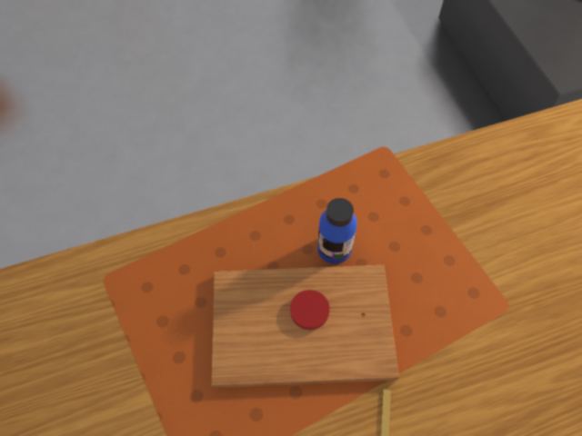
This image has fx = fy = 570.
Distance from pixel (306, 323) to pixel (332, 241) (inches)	3.9
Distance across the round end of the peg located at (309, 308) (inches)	1.8
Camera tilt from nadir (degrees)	29
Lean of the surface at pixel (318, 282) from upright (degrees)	90
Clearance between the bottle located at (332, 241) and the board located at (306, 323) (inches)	0.3
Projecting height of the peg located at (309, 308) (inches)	0.4
